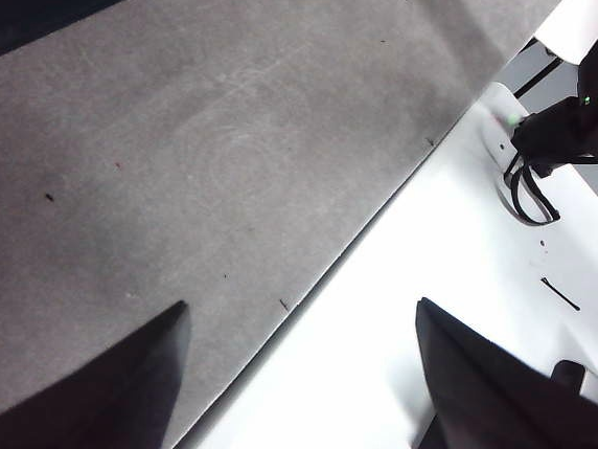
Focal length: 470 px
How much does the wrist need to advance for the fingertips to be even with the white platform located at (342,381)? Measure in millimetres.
157 millimetres or so.
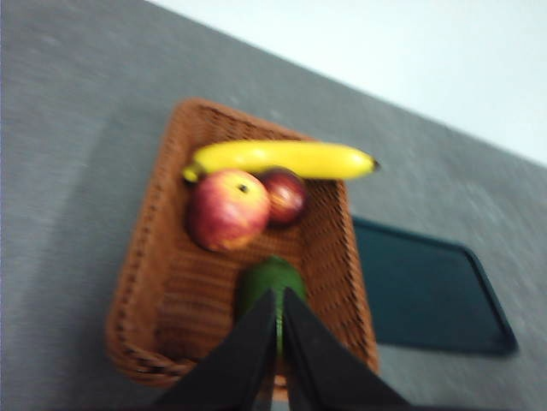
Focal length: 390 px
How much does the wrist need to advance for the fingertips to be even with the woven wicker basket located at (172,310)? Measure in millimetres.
157 millimetres or so.
